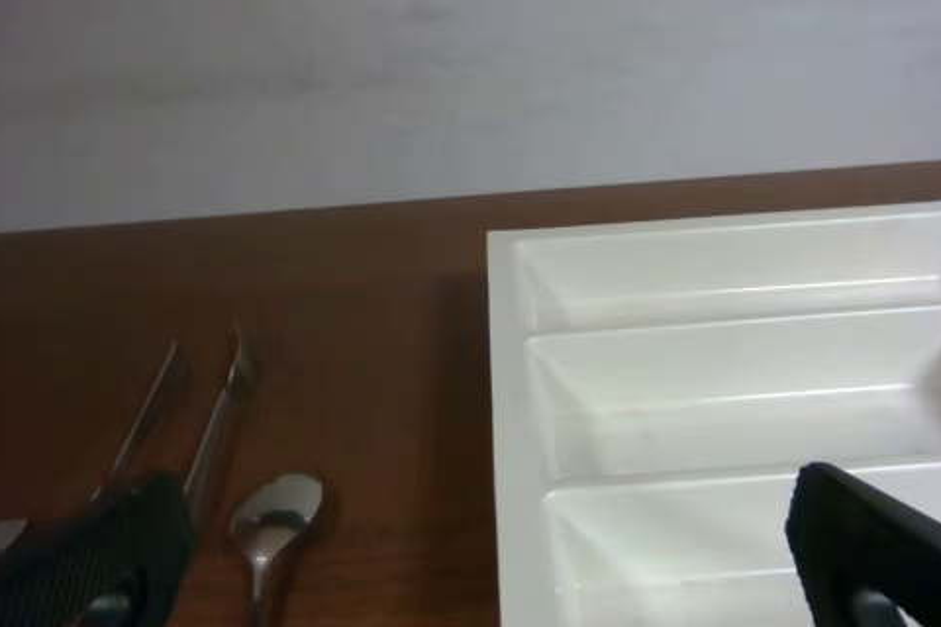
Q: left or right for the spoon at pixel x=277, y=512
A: left
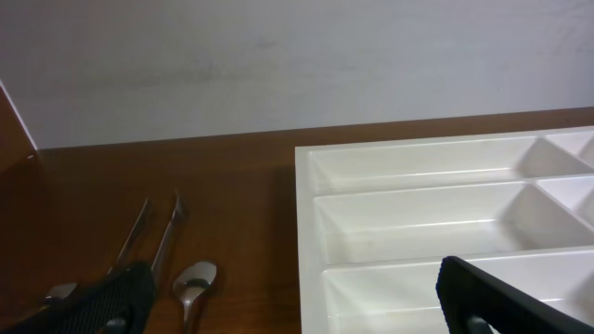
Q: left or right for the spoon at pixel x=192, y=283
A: left
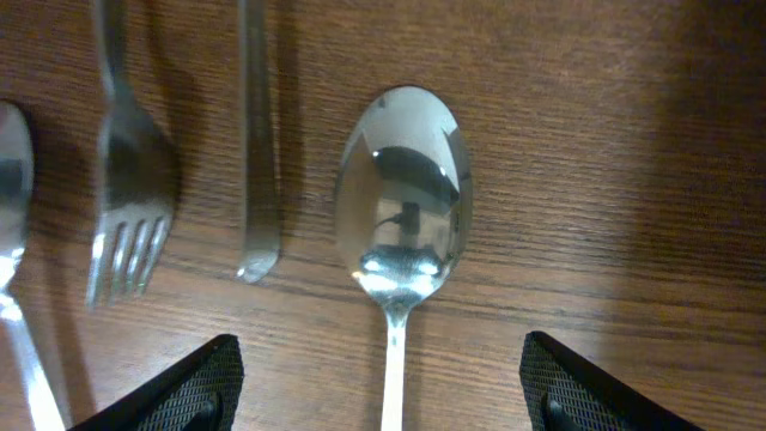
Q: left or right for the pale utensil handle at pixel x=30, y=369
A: left
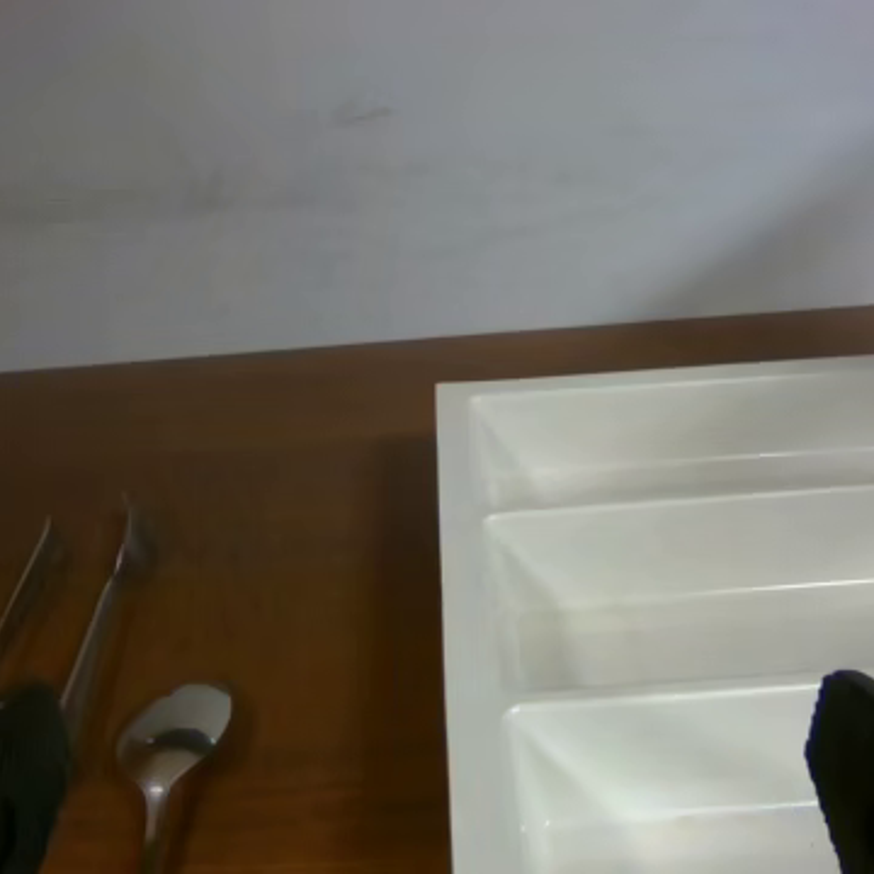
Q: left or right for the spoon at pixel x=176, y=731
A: left
